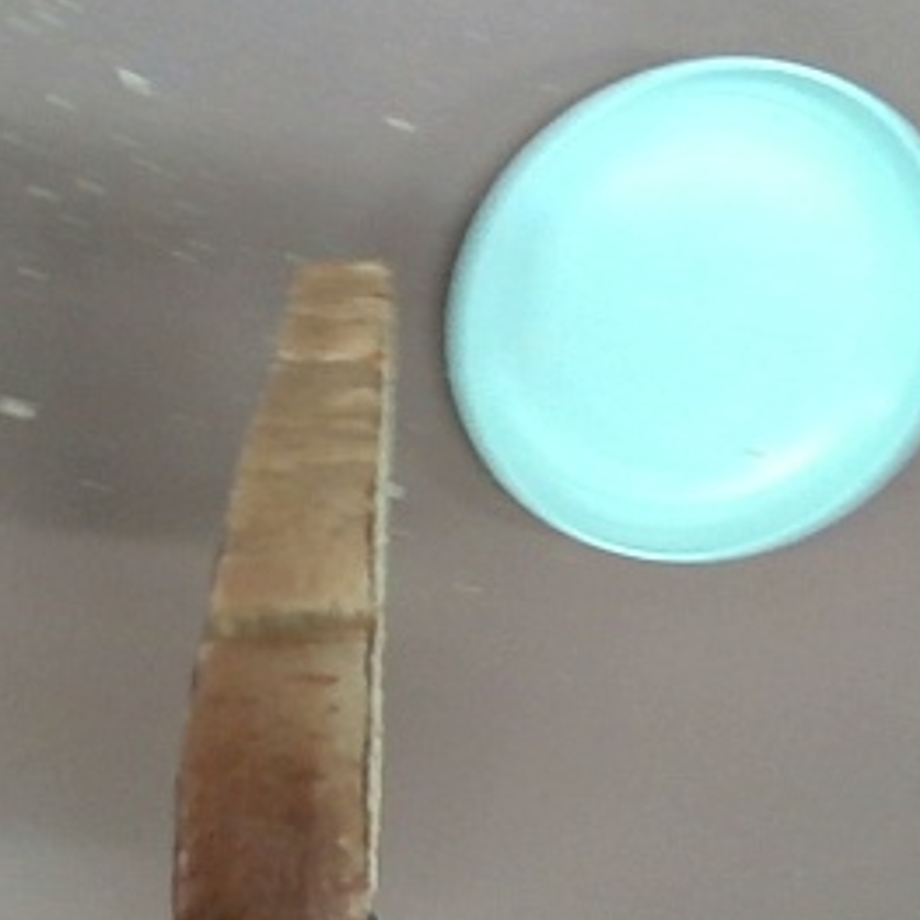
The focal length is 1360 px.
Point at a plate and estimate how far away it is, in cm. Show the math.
Pixel: (715, 285)
Edges: (711, 61), (711, 557)
Span in pixels = 557 - 61 = 496 px
Actual span: about 20.0 cm
Depth = focal length * actual span / span in pixels = 1360 * 20.0 / 496 = 54.8 cm
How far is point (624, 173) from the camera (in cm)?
50.9
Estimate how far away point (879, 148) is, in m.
0.505
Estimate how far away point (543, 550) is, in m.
0.576
